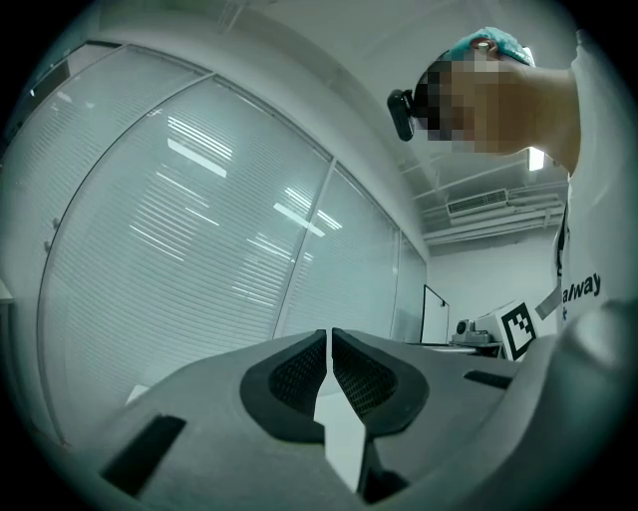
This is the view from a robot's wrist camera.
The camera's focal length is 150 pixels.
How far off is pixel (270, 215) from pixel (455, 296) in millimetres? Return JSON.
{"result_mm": 2644}

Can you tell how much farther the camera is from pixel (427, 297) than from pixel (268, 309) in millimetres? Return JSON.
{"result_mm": 561}

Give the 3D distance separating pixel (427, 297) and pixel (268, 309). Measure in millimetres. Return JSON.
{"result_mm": 1345}

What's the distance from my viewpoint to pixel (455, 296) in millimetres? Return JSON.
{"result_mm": 1792}

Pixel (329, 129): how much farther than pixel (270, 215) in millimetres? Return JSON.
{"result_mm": 357}

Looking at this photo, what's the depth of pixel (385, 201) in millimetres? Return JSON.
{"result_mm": 1453}

